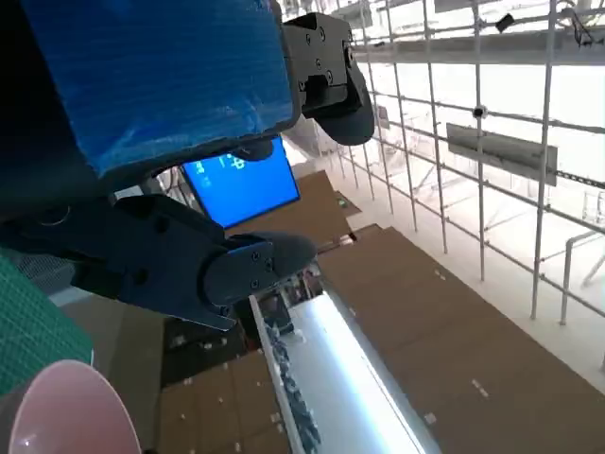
1. Now find how far the spot at (x=551, y=221) is from the spot at (x=466, y=333).
A: 1.2 m B: 0.6 m
A
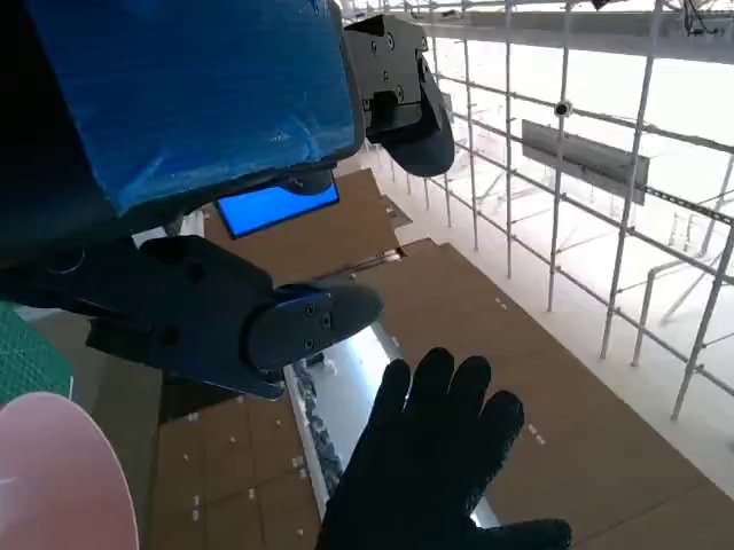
2. Now find how far the spot at (x=405, y=183) is from the spot at (x=487, y=150).
A: 2.4 m B: 1.3 m
B
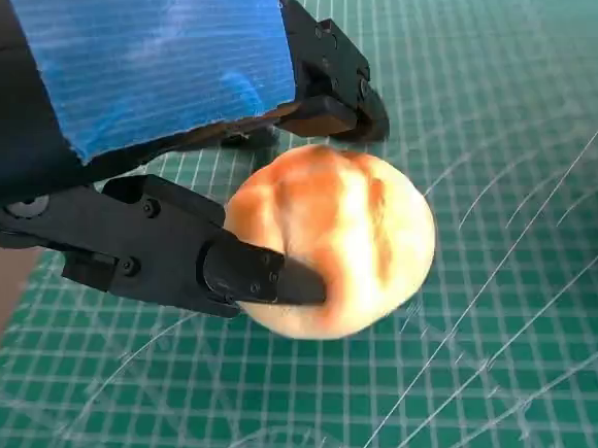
3. Now find how far the spot at (x=394, y=242) is from the spot at (x=157, y=314). Roughly is fine.
0.1 m
